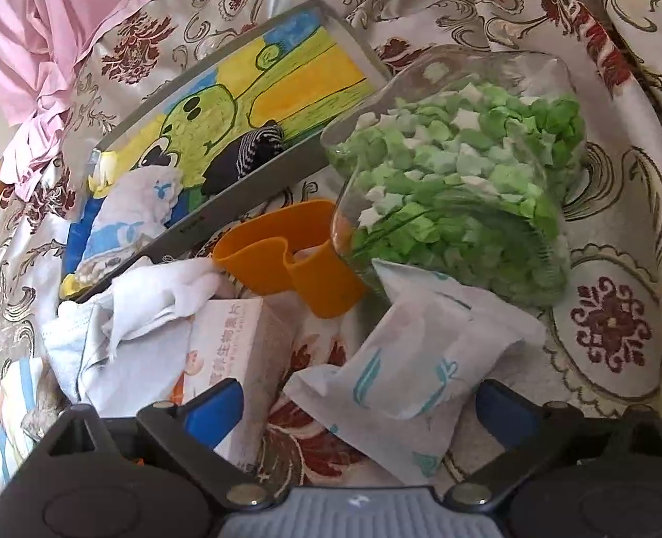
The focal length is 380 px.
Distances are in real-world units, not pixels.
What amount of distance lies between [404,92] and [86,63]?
68.4 centimetres

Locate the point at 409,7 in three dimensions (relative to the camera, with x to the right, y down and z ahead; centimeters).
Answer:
(9.1, -32.8, 39.0)

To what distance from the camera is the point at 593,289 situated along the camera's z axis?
0.461 feet

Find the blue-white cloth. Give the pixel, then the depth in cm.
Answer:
[128, 210], 30.1 cm

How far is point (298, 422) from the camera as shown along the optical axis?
170mm

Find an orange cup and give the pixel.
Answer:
(294, 256)

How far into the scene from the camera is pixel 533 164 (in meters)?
0.131

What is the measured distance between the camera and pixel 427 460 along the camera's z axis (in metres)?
0.141

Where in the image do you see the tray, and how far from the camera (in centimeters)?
[211, 210], 27.5 centimeters

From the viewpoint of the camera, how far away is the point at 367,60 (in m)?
0.288

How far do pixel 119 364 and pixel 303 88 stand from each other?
284mm

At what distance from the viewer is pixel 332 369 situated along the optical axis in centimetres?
15.3

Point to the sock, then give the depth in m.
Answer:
[245, 154], 0.278 m

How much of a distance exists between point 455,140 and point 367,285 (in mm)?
78

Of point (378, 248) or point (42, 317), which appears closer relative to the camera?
point (378, 248)

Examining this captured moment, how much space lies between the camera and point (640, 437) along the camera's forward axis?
58 millimetres

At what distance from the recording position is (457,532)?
0.144 feet

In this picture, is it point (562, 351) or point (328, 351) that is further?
point (328, 351)

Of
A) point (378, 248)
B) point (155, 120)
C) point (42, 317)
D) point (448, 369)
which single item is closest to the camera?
point (448, 369)

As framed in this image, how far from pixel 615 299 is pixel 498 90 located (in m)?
0.112

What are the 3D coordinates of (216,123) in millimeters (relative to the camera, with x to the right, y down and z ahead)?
(-121, -153, 372)
